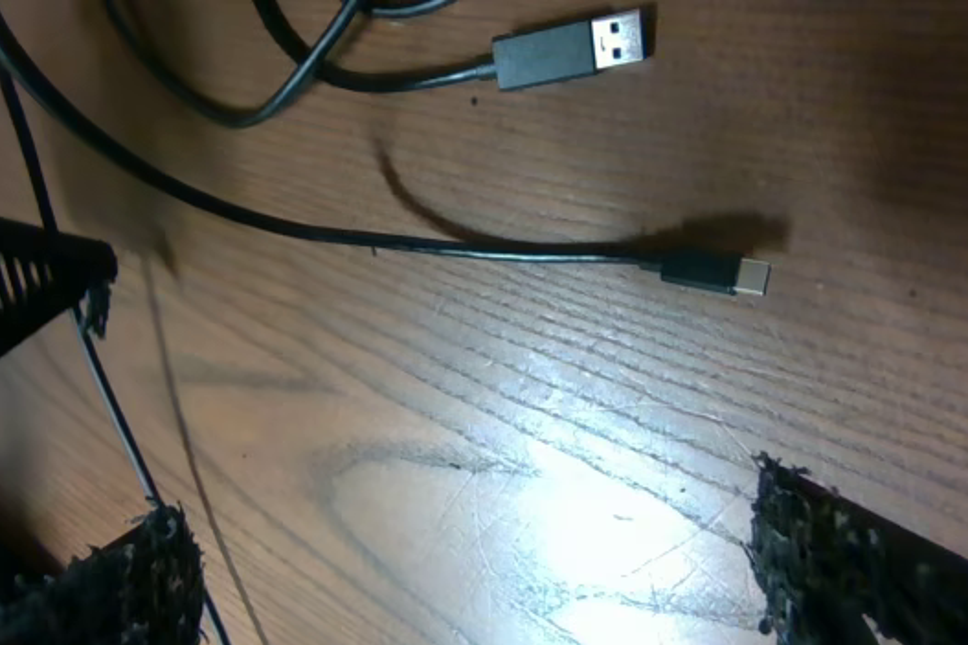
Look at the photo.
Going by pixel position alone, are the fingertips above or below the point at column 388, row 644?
above
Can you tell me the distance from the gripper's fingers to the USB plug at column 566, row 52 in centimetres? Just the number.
12.9
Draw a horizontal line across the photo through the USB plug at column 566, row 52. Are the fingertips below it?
yes
